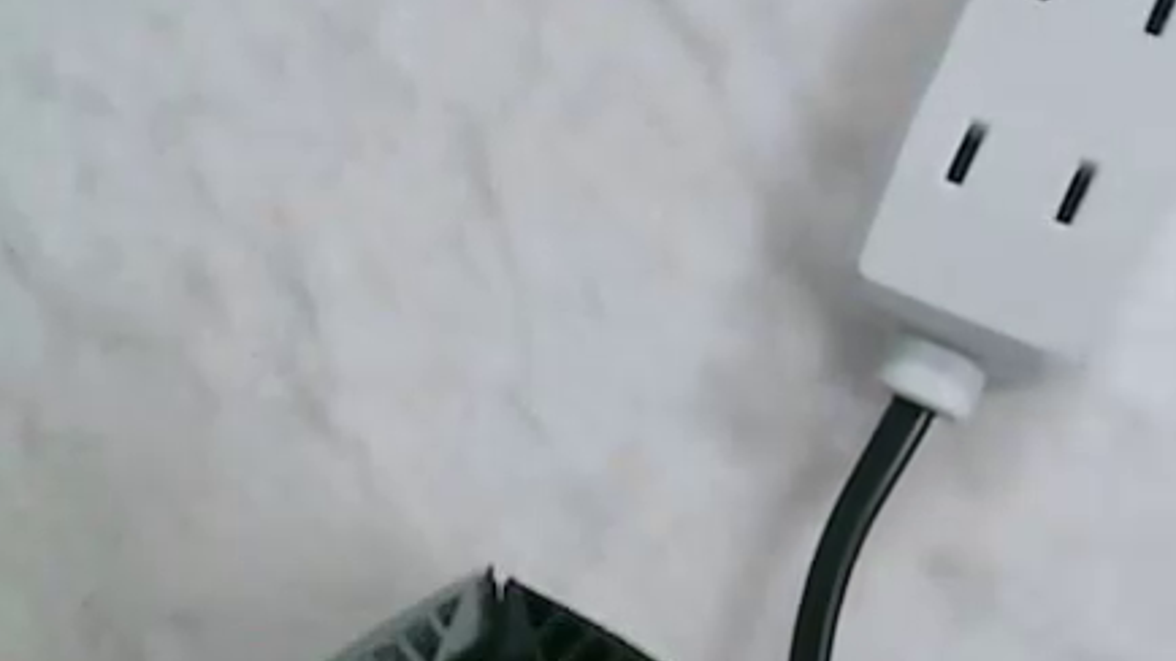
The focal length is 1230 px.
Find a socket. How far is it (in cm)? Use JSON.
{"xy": [1044, 117], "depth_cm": 12.1}
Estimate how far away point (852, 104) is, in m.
0.143
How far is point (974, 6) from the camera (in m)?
0.124
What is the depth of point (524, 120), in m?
0.154
